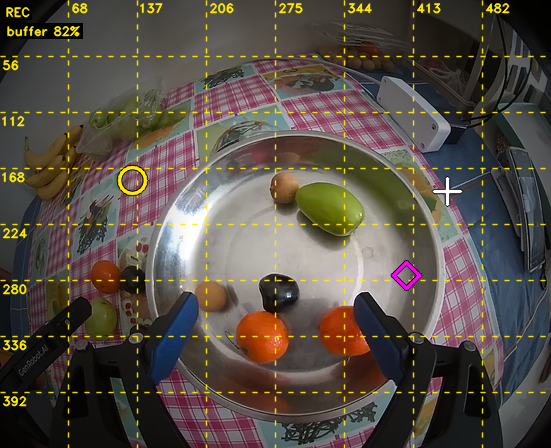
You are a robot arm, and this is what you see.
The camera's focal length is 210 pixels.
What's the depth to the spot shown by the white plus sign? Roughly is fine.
174 millimeters.

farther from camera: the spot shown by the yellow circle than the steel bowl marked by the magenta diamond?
Yep.

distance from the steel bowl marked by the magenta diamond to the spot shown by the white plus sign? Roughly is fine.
123 millimeters.

